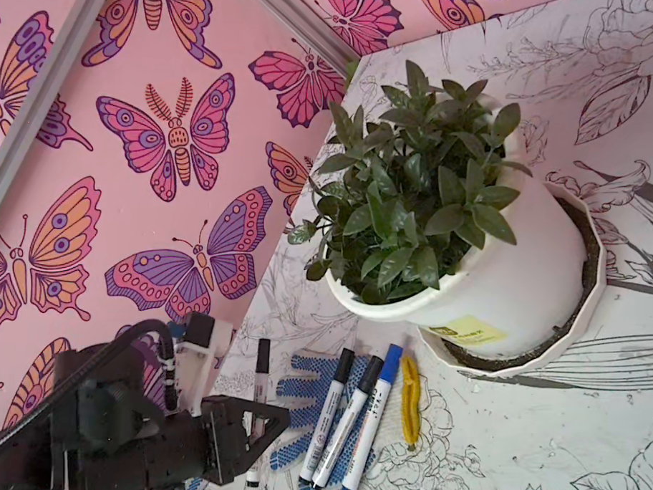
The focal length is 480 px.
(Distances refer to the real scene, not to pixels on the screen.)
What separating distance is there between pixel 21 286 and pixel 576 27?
28.65 inches

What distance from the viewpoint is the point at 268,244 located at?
0.843 meters

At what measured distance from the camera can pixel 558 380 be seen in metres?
0.373

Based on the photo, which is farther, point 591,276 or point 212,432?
point 212,432

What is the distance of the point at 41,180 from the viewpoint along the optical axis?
25.03 inches

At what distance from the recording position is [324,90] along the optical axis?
0.861 metres

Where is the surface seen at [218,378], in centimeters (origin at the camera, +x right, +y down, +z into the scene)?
(-16.9, 19.2, 72.6)

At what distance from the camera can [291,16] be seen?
30.77 inches

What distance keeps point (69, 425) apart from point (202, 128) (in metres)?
0.497

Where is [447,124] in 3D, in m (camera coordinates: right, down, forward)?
(0.073, -0.070, 0.313)

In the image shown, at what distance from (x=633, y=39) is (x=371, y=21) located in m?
0.387

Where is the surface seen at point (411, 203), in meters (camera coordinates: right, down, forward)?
(0.050, -0.024, 0.305)

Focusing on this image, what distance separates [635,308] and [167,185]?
0.607 m

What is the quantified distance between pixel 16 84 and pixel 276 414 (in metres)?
0.524

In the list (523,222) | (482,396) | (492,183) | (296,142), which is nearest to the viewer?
(492,183)

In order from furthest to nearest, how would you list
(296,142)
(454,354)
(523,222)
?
(296,142)
(454,354)
(523,222)

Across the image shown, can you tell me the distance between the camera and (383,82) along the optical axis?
717mm

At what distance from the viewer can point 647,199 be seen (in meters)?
0.385

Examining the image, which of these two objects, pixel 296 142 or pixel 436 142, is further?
pixel 296 142

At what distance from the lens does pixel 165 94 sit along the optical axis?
2.338 feet

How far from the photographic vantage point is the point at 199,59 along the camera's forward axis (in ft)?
2.405

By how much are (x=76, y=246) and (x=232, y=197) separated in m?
0.250
